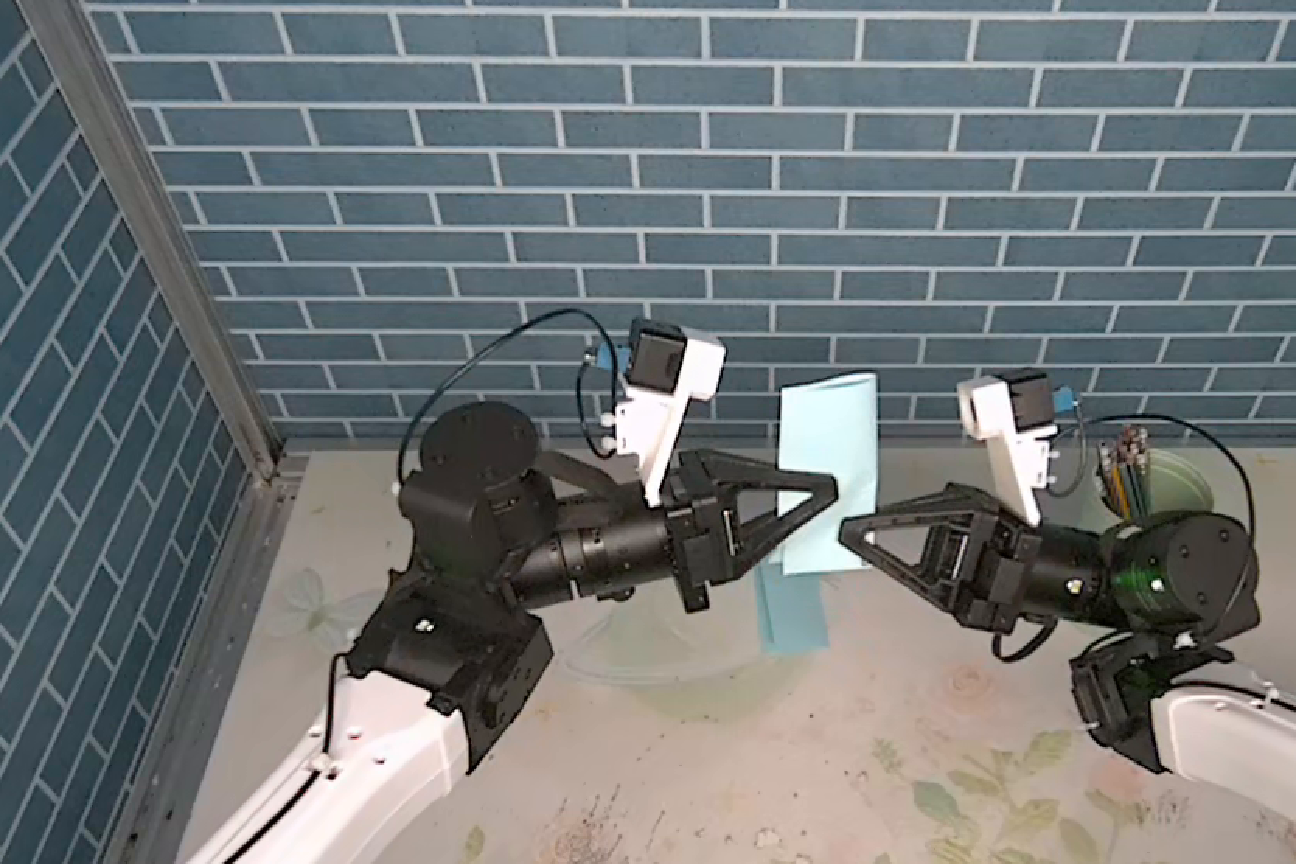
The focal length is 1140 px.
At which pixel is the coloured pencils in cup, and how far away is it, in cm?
(1121, 465), 98.1 cm
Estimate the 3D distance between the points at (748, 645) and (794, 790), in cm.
15.4
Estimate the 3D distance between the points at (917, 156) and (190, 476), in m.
0.767
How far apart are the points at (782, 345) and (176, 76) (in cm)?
57.8
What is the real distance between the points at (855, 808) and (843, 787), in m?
0.023
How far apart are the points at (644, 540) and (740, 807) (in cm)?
42.6
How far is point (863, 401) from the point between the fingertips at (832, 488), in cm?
5.2
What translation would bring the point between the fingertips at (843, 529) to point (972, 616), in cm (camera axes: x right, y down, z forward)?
7.2, 5.0, -2.0
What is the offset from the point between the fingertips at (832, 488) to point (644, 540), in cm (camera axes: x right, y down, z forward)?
-10.2, 2.9, -4.1
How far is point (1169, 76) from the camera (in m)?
0.949
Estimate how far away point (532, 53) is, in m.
0.935
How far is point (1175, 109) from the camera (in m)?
0.971
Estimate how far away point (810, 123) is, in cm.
97.6
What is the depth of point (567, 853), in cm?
93.7
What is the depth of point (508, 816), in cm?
95.7
